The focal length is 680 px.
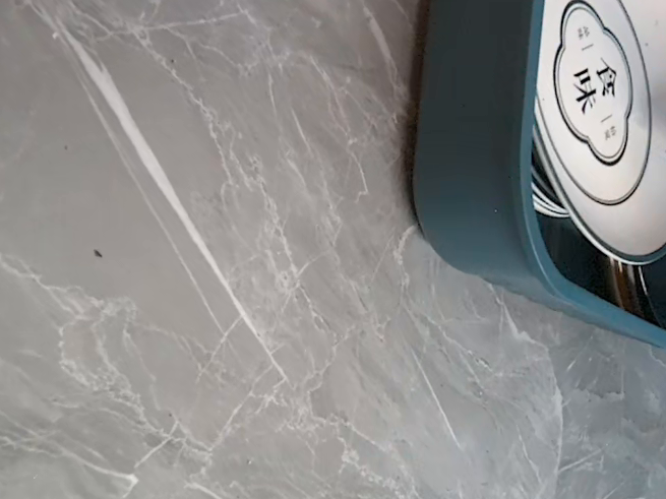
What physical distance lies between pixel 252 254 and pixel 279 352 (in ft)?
0.12

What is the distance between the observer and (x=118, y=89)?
0.740ft

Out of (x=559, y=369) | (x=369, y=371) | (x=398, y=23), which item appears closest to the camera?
(x=369, y=371)

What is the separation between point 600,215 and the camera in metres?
0.37

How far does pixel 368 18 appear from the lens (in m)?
0.31

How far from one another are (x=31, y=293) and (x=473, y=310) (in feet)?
0.74

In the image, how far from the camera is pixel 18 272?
0.20 m

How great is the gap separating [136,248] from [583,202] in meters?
0.24

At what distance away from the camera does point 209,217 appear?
0.25 metres

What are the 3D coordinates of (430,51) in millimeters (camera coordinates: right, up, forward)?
(45, 81, 318)

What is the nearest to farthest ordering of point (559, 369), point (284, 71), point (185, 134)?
point (185, 134), point (284, 71), point (559, 369)

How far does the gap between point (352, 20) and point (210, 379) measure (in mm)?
153

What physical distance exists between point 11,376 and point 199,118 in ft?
0.33

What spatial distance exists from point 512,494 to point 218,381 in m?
0.22

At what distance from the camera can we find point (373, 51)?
1.018ft

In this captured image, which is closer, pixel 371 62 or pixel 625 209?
pixel 371 62

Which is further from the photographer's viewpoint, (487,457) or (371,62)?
(487,457)

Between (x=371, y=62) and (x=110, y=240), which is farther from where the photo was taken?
(x=371, y=62)

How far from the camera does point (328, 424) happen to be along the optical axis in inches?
11.11

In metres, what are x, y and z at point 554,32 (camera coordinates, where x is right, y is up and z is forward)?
(0.116, 0.103, 0.364)

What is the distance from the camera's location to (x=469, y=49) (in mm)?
291

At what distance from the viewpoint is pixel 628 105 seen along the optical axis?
40.6 cm

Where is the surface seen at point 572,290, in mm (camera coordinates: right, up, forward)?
(100, -17, 280)
